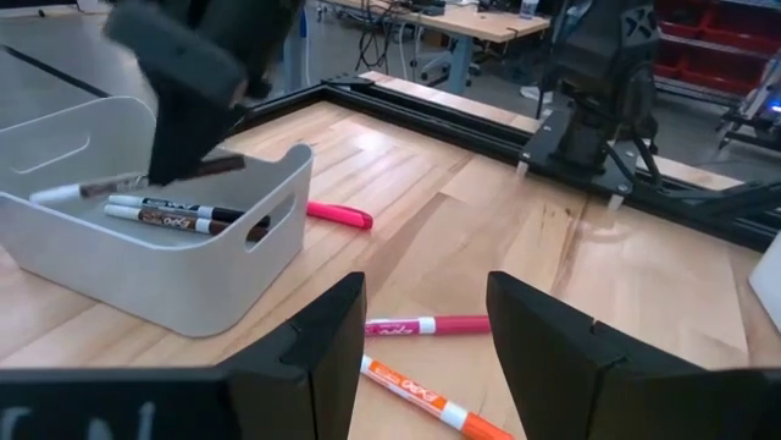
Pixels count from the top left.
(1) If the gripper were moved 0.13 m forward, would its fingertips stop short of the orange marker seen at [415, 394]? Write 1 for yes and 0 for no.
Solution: 0
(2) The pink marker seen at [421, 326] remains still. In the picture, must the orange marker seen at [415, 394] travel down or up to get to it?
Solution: up
